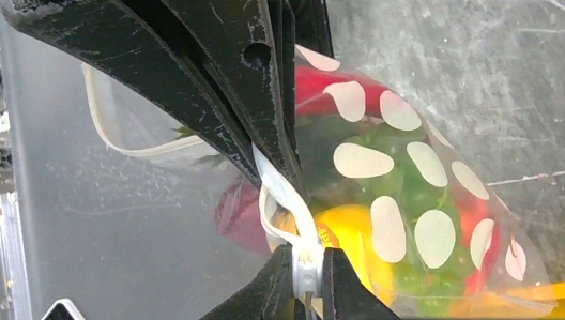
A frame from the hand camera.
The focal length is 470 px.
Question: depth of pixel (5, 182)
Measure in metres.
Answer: 0.72 metres

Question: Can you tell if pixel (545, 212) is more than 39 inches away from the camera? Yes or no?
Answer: No

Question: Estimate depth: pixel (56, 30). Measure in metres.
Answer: 0.10 metres

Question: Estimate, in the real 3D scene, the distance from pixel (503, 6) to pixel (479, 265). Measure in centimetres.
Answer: 31 centimetres

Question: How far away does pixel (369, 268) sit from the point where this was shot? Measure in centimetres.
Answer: 19 centimetres

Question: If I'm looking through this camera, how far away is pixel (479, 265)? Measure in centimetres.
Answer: 23 centimetres

